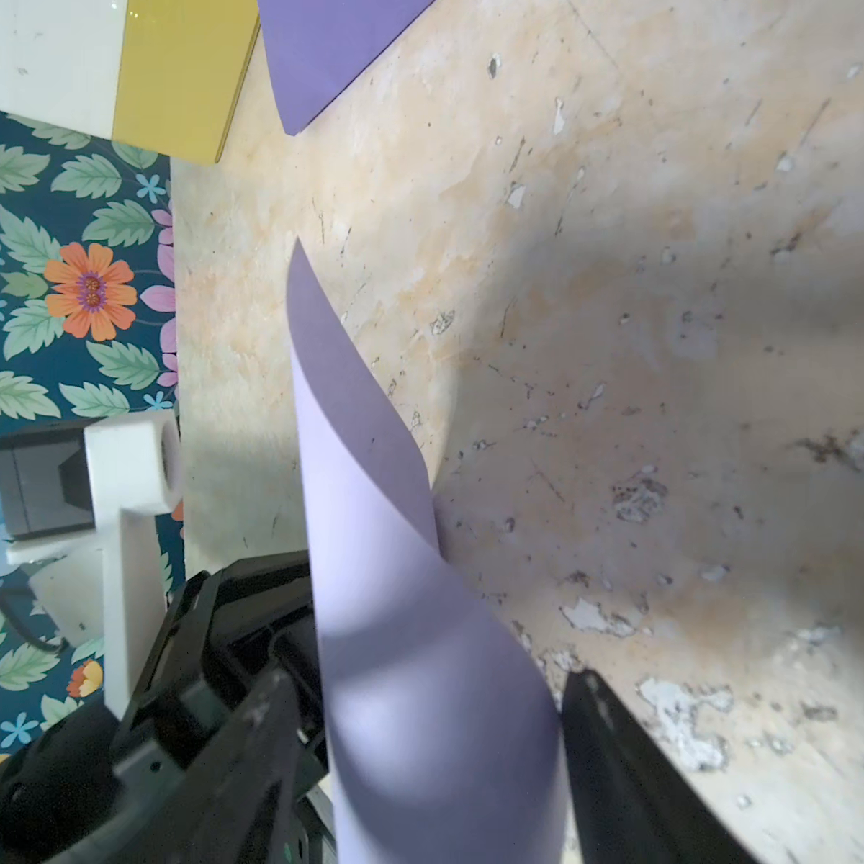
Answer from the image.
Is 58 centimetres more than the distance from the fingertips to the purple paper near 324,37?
Yes
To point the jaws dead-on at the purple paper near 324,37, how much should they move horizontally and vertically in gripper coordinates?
4.5 centimetres to the left; 13.6 centimetres up
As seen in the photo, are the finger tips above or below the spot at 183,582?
Below
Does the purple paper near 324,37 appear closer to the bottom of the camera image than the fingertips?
No
